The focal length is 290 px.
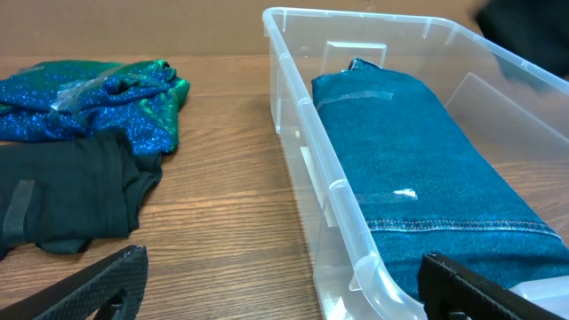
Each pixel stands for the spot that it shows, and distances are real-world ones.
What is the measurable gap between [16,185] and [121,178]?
0.084 meters

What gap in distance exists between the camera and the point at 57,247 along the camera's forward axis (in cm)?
23.0

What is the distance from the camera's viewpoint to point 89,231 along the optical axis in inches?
9.33

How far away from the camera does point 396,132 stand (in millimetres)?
308

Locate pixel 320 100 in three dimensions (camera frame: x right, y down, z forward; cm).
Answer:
(4.3, -7.7, 36.3)

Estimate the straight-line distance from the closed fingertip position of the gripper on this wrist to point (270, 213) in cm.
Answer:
20.0

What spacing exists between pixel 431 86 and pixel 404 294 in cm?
41.5

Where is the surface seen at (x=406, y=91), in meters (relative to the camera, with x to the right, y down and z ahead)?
(0.153, -0.088, 0.364)

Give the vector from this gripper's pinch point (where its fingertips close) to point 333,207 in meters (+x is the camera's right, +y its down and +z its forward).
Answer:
(0.024, -0.011, 0.043)

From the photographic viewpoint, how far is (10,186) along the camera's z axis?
247mm

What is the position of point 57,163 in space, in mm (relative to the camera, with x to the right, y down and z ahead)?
(-217, 2, 271)

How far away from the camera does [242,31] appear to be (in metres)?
0.564

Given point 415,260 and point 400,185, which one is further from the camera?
point 400,185

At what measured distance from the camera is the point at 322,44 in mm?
404

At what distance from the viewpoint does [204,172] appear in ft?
1.076

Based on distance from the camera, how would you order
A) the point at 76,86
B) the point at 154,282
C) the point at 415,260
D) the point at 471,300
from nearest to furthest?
the point at 471,300, the point at 415,260, the point at 154,282, the point at 76,86

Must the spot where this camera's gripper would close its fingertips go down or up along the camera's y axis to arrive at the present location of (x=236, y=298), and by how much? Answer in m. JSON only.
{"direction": "down", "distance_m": 0.075}

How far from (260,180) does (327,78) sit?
163mm

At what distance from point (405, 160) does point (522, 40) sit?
226 millimetres

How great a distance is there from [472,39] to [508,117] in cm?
11.6

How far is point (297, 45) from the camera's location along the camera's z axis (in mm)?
397

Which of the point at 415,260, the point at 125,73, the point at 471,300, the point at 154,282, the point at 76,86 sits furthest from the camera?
the point at 125,73

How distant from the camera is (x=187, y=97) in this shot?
1.458ft

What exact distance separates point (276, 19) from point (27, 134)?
321mm

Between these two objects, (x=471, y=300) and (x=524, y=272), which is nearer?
(x=471, y=300)

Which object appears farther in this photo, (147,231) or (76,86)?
(76,86)

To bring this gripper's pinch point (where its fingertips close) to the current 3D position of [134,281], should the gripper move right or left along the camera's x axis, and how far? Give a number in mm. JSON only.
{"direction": "left", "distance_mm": 45}
